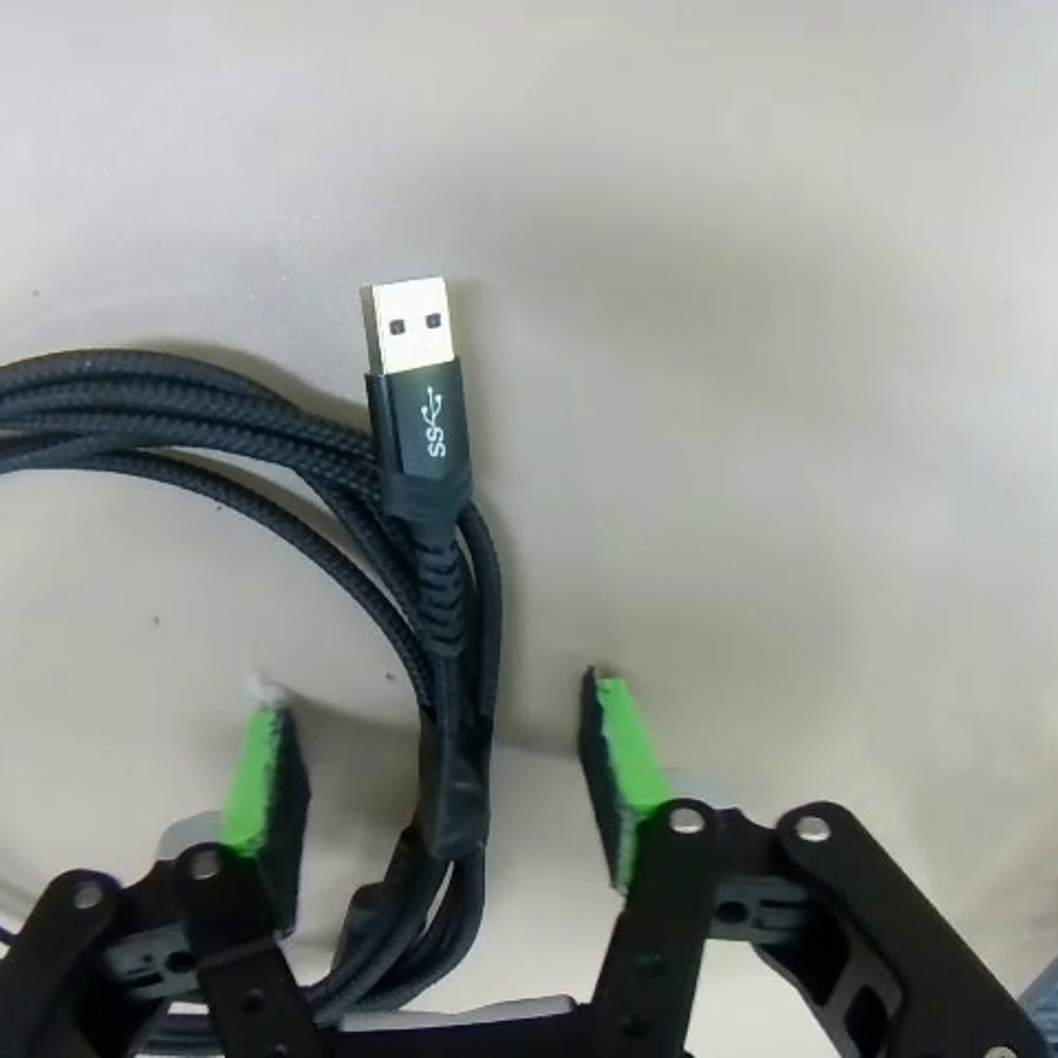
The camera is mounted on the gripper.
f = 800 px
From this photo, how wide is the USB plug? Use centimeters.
1.3 cm.
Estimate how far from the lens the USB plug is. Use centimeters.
10.6 cm.
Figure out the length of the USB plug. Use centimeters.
3.6 cm.
